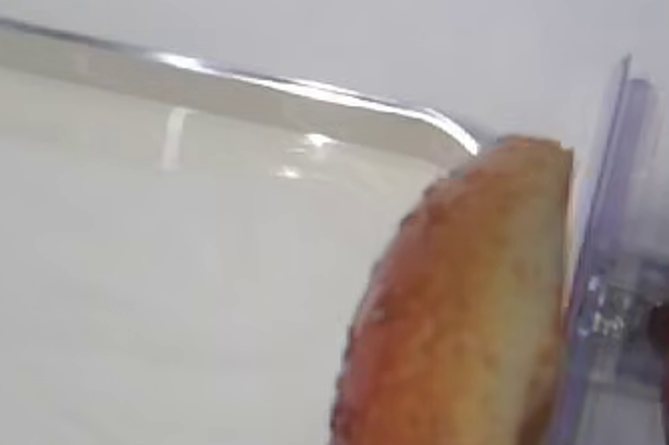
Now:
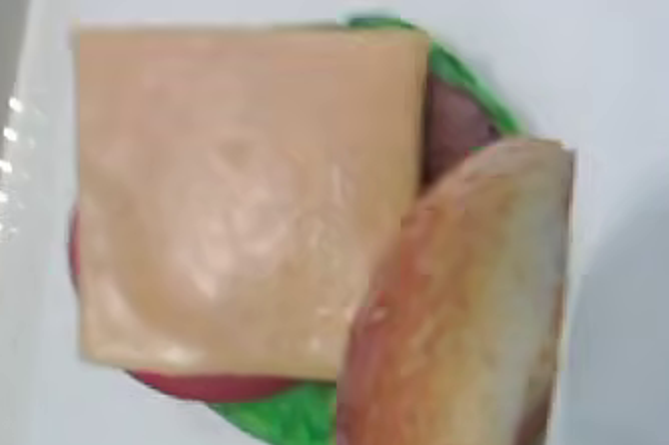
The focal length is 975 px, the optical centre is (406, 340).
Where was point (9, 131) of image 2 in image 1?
out of view
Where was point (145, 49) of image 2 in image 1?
out of view
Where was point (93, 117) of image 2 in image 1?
out of view
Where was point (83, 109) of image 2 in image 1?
out of view
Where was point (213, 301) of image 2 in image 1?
out of view
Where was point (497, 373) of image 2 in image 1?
moved
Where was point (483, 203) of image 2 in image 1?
moved
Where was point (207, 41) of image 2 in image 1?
out of view
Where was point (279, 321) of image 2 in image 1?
out of view
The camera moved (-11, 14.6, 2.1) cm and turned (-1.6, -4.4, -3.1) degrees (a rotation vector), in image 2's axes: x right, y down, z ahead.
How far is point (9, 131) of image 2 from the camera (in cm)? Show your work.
Match in image 1: out of view, so can't triangulate
Depth by eye ~ 31.6 cm
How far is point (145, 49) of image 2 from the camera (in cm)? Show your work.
Match in image 1: out of view, so can't triangulate
Depth by eye ~ 24.5 cm
